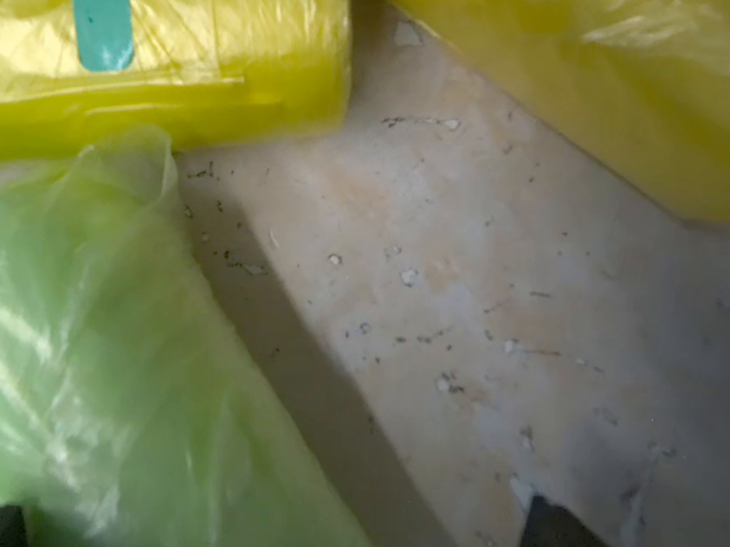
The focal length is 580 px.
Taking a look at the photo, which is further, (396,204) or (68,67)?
(396,204)

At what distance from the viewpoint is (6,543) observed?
0.282 feet

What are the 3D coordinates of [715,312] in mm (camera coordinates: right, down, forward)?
(84, 8, 164)

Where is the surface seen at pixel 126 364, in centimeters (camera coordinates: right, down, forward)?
(-4.0, 1.4, 9.3)

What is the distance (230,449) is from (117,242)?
39 mm

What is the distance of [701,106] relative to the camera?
11.3 cm

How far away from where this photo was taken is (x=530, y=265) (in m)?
0.155

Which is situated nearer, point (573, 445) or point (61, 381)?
point (61, 381)

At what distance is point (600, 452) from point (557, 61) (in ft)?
0.291

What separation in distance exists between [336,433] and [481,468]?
0.035 m

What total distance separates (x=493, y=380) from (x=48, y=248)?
107mm

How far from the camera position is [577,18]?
111mm

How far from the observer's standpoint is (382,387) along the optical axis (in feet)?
0.484

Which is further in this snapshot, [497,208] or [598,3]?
[497,208]

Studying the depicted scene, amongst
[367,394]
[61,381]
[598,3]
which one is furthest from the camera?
[367,394]

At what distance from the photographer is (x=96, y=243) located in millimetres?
94

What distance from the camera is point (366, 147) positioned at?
14.8 cm

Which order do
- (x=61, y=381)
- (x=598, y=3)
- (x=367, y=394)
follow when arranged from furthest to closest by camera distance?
(x=367, y=394), (x=598, y=3), (x=61, y=381)

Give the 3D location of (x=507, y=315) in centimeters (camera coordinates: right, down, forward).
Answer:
(3.3, 0.9, 15.4)

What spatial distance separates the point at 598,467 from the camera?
0.157 meters

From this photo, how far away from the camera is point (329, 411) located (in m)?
0.145

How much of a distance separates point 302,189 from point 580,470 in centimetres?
9.1
